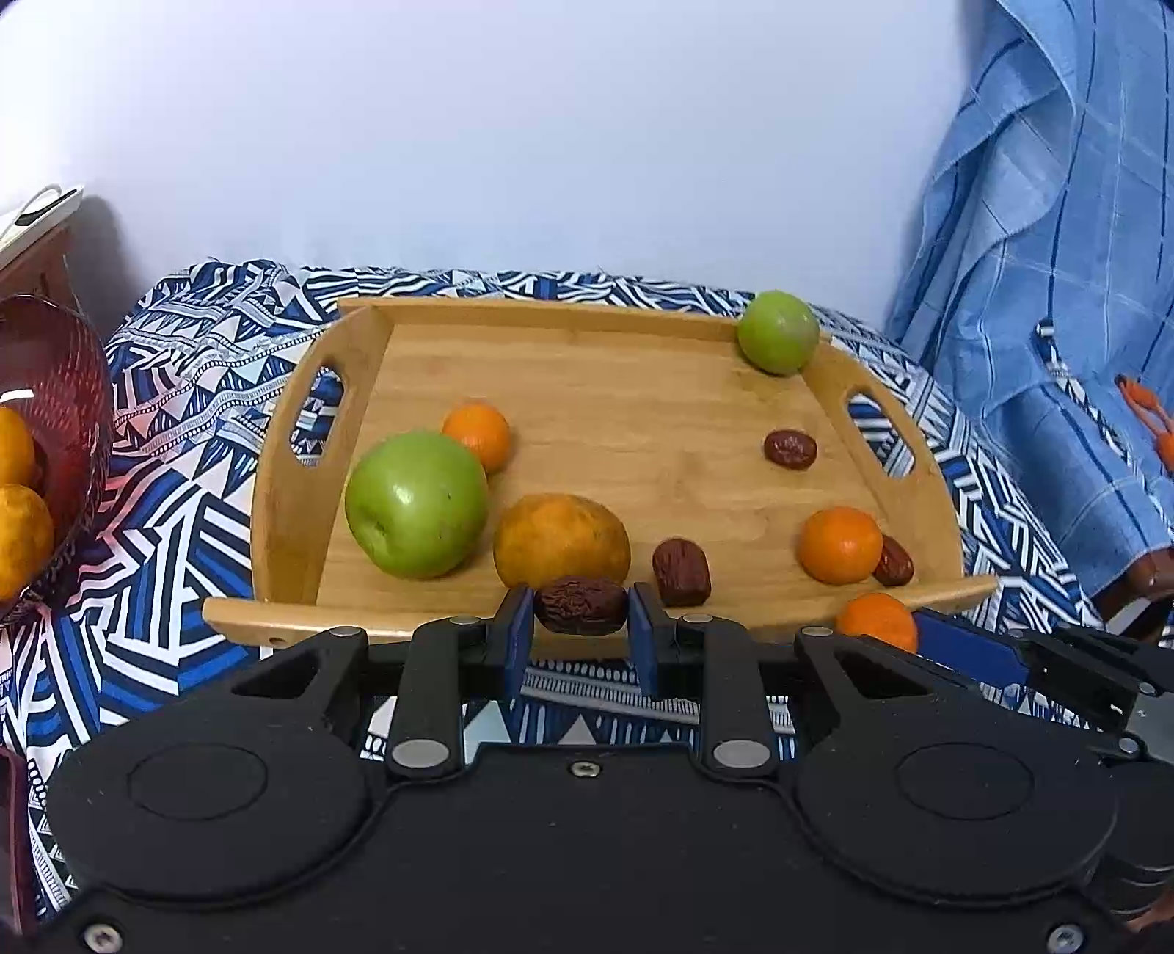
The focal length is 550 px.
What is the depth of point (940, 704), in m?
0.06
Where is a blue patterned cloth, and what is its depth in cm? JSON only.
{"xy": [205, 356], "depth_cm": 32.0}
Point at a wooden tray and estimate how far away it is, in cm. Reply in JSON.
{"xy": [637, 412], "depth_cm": 32.1}
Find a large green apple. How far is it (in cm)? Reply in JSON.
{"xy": [417, 494], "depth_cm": 18.9}
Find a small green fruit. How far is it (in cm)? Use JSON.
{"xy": [776, 329], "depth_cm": 34.7}
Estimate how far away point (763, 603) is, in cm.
21.2
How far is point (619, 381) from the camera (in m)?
0.34
